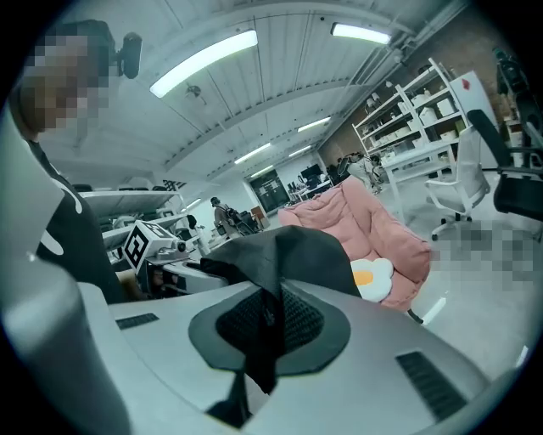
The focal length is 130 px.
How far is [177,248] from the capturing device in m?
0.207

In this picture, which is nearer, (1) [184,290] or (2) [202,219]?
(1) [184,290]

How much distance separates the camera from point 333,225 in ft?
2.829

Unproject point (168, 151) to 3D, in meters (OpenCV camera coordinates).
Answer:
(-2.251, -1.413, 2.154)

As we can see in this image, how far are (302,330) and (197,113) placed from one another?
2.851m

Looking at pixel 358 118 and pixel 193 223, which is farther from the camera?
pixel 358 118

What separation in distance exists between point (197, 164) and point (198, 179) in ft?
2.342

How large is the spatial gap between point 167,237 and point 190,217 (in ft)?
6.948

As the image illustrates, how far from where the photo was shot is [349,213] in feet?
2.674

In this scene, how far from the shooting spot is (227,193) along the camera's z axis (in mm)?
4961

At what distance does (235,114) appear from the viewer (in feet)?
7.407

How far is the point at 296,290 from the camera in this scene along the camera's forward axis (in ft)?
0.276

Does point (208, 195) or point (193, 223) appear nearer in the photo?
point (193, 223)

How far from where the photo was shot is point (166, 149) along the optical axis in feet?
6.804

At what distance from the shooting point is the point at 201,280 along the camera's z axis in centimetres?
15.1

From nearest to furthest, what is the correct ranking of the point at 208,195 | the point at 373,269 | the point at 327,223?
the point at 373,269 < the point at 327,223 < the point at 208,195

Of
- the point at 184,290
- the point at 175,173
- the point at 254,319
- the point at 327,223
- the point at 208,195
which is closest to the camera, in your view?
the point at 254,319

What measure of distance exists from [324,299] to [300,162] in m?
5.881

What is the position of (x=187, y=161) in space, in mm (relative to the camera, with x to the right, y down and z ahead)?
(-2269, -1465, 2899)

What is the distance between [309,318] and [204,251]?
2489 mm

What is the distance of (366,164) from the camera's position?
8.188 feet

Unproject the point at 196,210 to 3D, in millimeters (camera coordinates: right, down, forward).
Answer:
(-3000, -261, 4639)

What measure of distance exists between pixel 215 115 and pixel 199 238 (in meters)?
2.374
